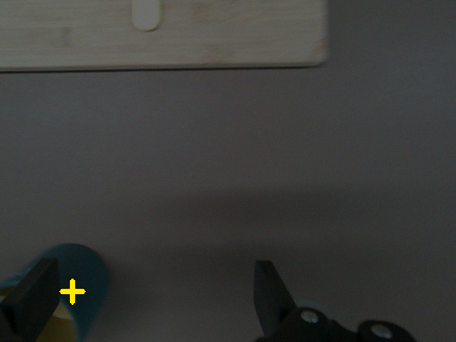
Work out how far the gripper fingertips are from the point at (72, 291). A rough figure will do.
Around 0.13 meters to the point at (72, 291).
